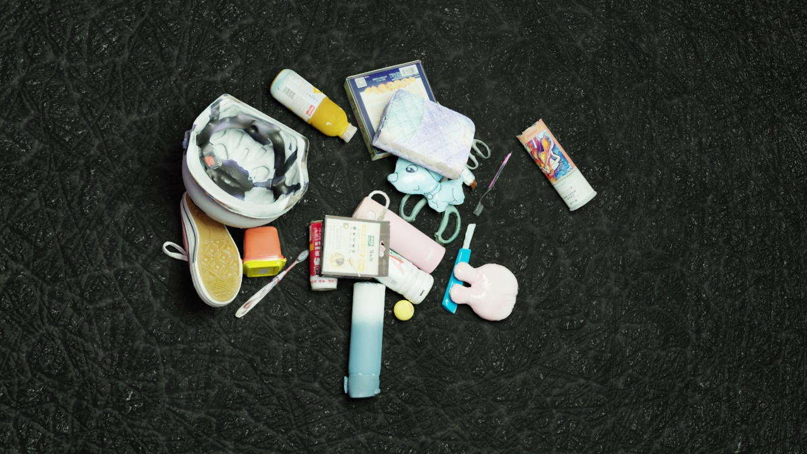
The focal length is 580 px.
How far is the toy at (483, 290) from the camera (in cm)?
122.3
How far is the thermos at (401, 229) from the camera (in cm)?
118.6
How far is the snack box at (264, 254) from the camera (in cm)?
108.8
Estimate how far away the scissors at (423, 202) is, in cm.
124.6
